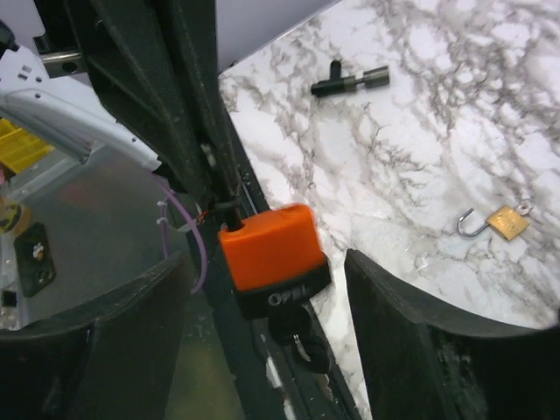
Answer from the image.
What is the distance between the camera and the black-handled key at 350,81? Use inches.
about 22.1 in
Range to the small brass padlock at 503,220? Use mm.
about 422 mm
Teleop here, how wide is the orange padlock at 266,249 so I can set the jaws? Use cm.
about 4.1 cm
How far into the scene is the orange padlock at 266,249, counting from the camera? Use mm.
about 143 mm
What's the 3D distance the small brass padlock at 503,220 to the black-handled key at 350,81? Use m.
about 0.310 m
